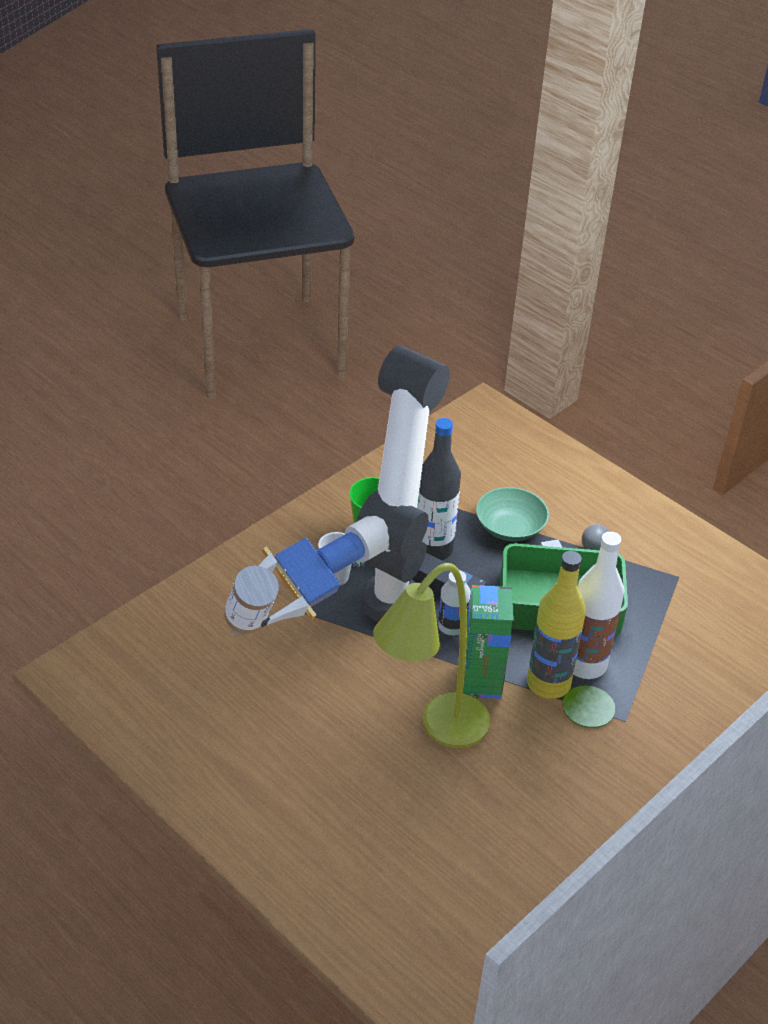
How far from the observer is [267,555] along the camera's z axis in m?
2.180

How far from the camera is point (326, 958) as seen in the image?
210.2 centimetres

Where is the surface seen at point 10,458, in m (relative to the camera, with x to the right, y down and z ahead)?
(-0.983, -0.141, 3.831)

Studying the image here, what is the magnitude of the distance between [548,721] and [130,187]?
118.48 inches

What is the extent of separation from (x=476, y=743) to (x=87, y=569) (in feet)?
4.826

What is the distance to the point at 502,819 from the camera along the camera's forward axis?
7.512 ft

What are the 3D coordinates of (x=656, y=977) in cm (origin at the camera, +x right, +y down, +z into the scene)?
(43.3, 74.0, 231.4)

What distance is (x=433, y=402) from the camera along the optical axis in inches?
90.00

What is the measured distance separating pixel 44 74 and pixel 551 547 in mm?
3577

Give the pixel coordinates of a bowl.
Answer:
(512, 513)

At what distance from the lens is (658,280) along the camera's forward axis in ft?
14.985

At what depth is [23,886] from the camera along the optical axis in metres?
2.902

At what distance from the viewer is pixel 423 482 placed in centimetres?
258.3

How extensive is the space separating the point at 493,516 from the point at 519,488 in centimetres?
7.4

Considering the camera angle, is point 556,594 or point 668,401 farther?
point 668,401

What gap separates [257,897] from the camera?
7.119ft

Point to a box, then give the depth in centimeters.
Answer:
[488, 640], 236.6 centimeters

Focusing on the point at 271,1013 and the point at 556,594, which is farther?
the point at 271,1013

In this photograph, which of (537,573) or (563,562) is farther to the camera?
(537,573)
